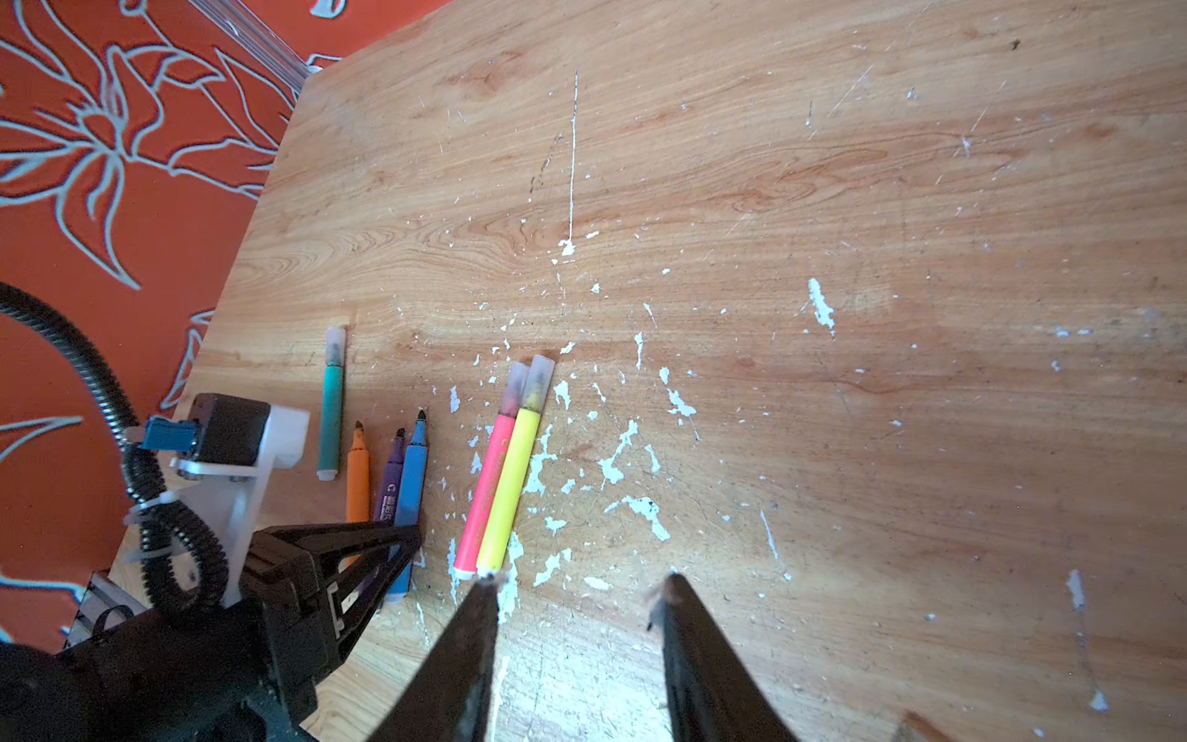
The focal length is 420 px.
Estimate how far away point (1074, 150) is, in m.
0.193
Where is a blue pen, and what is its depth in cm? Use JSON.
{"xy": [418, 446], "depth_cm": 31.3}
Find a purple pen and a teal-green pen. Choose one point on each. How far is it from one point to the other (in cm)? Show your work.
Purple pen: pixel (389, 490), depth ~ 31.1 cm
Teal-green pen: pixel (336, 336), depth ~ 40.8 cm
Offset across the image ~ 14.9 cm
Depth offset = 40.8 - 31.1 = 9.7 cm
Total distance = sqrt(offset across the image**2 + depth offset**2) = sqrt(14.9**2 + 9.7**2) = 17.8 cm
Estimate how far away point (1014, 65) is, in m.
0.215
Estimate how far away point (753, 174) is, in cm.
26.4
